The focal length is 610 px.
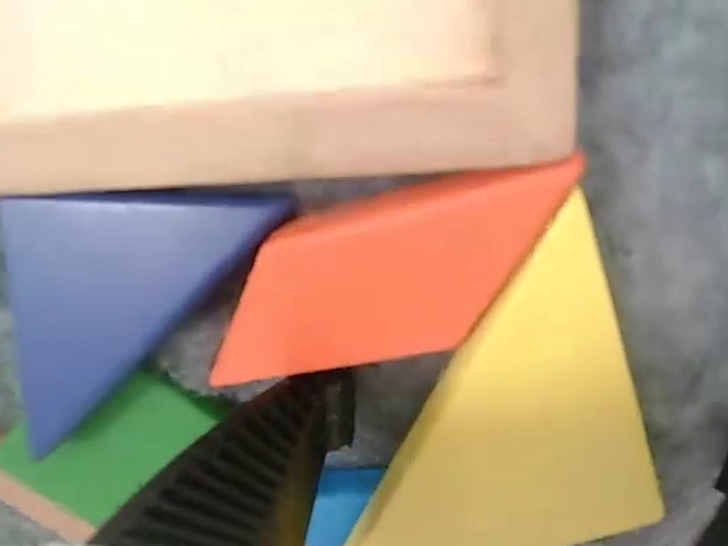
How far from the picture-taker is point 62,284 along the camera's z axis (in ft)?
0.34

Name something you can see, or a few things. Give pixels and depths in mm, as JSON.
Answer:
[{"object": "yellow triangle", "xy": [528, 468], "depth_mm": 102}]

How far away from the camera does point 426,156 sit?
0.08 m

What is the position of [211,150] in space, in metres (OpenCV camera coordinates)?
(-0.022, -0.018, 0.090)

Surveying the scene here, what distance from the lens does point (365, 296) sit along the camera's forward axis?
96 millimetres

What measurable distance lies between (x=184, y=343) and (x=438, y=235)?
2.30 inches

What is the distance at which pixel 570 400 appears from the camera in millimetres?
96

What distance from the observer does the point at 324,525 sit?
0.416 ft

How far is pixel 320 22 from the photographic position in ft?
0.27

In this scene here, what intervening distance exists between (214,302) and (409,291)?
3.9cm

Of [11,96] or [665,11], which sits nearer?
[665,11]

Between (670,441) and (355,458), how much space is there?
6.1 centimetres

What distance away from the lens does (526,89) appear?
7.7 centimetres

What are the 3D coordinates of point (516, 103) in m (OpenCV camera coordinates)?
(0.020, -0.022, 0.078)

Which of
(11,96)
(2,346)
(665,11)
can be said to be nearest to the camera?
(665,11)

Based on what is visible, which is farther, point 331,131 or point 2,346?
point 2,346

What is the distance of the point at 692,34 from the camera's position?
78 millimetres

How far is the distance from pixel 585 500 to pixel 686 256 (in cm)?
4.5
